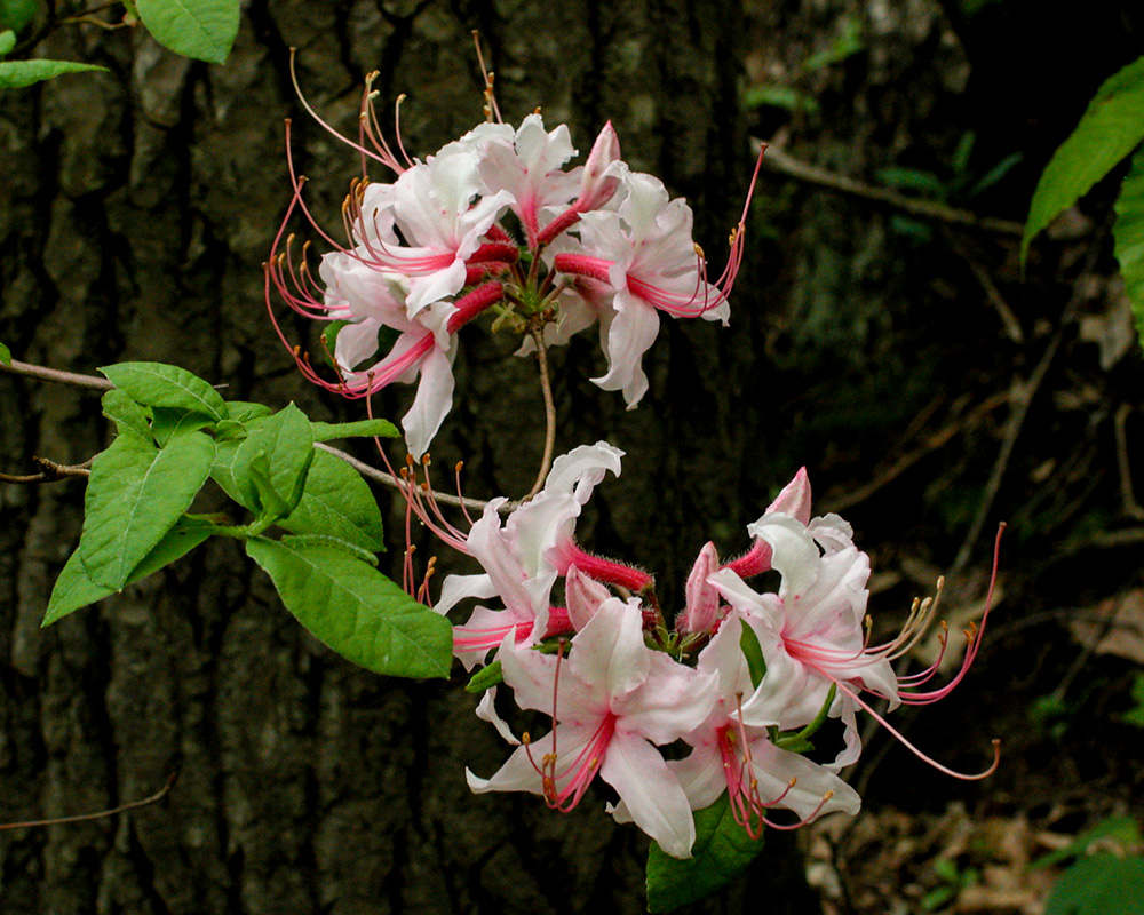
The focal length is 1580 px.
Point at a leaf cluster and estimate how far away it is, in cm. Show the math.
Location: (263, 490)
Opposite edges: (112, 442), (449, 627)
Size in the image = √((449 - 112)² + (627 - 442)²) = 384 px
Real size ≈ 6.9 cm
Distance from the camera = focal length · real size / size in the image = 1580 · 6.9 / 384 = 28.4 cm
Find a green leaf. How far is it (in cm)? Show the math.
Location: (356, 609)
Opposite edges: (246, 542), (450, 666)
Size in the image = √((450 - 246)² + (666 - 542)²) = 239 px
Real size ≈ 4.1 cm
Distance from the camera = focal length · real size / size in the image = 1580 · 4.1 / 239 = 27.1 cm
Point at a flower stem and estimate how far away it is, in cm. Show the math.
Location: (548, 410)
Opposite edges: (539, 490), (541, 325)
Size in the image = √((541 - 539)² + (490 - 325)²) = 165 px
Real size ≈ 3.5 cm
Distance from the camera = focal length · real size / size in the image = 1580 · 3.5 / 165 = 33.5 cm
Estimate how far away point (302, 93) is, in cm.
48.8
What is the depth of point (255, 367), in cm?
49.5
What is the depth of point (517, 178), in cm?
34.5
